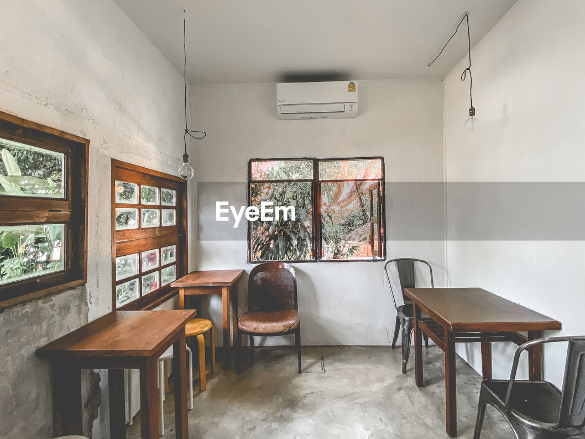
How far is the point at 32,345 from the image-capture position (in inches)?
58.4

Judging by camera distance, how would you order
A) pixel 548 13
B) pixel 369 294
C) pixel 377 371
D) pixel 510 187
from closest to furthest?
1. pixel 548 13
2. pixel 510 187
3. pixel 377 371
4. pixel 369 294

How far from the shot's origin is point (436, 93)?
3.23 m

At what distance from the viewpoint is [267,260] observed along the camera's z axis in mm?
3397

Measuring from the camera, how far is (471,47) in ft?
8.65

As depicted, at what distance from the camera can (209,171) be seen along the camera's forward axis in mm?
3410

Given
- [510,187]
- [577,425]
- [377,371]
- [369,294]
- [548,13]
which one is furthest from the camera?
[369,294]

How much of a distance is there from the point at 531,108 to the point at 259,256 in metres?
2.75

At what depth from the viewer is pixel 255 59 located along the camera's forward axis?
2.83 meters

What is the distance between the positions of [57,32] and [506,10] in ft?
9.87

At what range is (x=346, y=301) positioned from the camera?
3326 millimetres

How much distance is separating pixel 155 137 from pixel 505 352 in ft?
11.3

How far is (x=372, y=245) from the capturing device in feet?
11.0

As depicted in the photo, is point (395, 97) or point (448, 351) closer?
point (448, 351)

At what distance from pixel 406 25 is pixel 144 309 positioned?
122 inches

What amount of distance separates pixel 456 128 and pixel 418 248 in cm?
135

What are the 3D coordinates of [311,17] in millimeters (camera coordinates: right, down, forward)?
(151, -1549, 2216)

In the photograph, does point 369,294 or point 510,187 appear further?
point 369,294

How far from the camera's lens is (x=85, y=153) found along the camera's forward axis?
1.81 metres

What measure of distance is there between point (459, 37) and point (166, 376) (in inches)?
150

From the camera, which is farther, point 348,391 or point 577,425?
point 348,391

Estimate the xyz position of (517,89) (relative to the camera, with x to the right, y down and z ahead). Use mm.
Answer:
(1657, -957, 2079)

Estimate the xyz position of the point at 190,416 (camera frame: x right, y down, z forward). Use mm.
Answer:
(-746, 1449, 2248)
